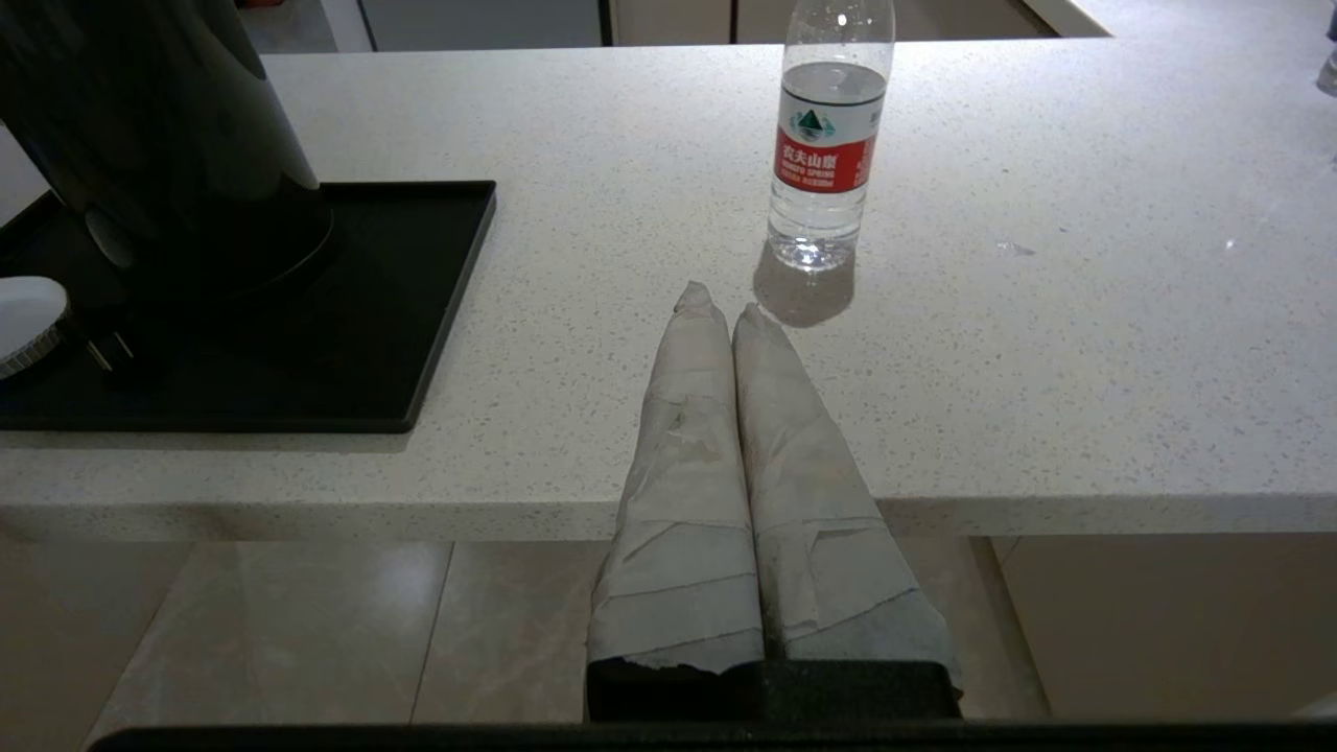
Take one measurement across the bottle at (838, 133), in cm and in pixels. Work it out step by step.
Actual size ≈ 5.7 cm
Edges: (778, 128), (875, 137)
Apparent size = √((875 − 778)² + (137 − 128)²) = 97 px
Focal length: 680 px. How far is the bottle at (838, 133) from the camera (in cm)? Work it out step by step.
Depth = focal length × actual size ÷ apparent size = 680 × 5.7 ÷ 97 = 40.0 cm
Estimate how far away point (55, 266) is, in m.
0.471
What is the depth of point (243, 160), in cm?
39.4
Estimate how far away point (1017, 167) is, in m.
0.549
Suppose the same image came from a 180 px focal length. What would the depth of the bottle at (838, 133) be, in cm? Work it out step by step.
Depth = focal length × actual size ÷ apparent size = 180 × 5.7 ÷ 97 = 10.6 cm
